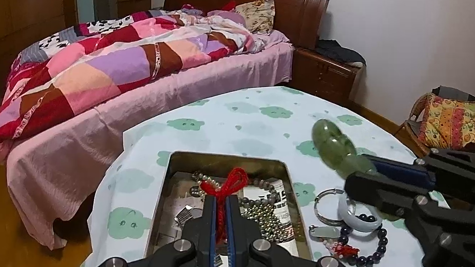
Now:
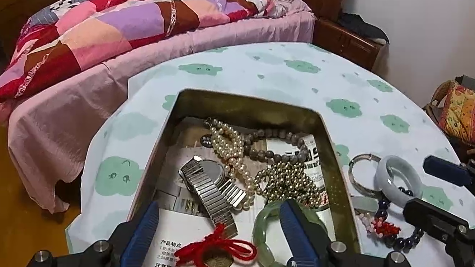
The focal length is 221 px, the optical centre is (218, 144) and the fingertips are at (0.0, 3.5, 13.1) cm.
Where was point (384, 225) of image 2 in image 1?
[344, 248]
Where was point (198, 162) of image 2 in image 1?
[189, 211]
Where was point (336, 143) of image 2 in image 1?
[304, 183]
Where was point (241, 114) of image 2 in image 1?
[222, 165]
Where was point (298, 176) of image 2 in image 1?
[269, 216]
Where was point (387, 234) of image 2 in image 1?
[347, 255]
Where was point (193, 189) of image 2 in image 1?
[187, 232]
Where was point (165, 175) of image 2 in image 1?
[164, 221]
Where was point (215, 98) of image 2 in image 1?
[200, 156]
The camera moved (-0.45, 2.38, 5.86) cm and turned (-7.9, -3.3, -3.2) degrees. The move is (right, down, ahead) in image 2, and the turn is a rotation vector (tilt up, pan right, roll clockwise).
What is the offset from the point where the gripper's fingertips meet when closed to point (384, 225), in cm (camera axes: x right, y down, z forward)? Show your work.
Same point in image 1: (344, 248)
Lens distortion: too large to triangulate
Estimated depth ≈ 15.2 cm
Right of the camera ≈ 15.5 cm
Down from the camera ≈ 7.5 cm
Offset = (right, down, depth) - fingertips = (15.5, 7.5, 15.2) - (0.0, 3.5, 13.1) = (15.5, 4.0, 2.1) cm
Is that point where the fingertips would close? no
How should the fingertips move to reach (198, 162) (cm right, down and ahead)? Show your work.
Same point in image 1: (189, 211)
Lens distortion: too large to triangulate
Estimated depth ≈ 19.5 cm
Right of the camera = (x - centre x) · depth / focal length = (198 - 218) · 19.5 / 221 = -1.8 cm
Down from the camera = (y - centre y) · depth / focal length = (162 - 144) · 19.5 / 221 = 1.6 cm
Offset = (right, down, depth) - fingertips = (-1.8, 1.6, 19.5) - (0.0, 3.5, 13.1) = (-1.8, -1.9, 6.4) cm
Is that point where the fingertips would close? no
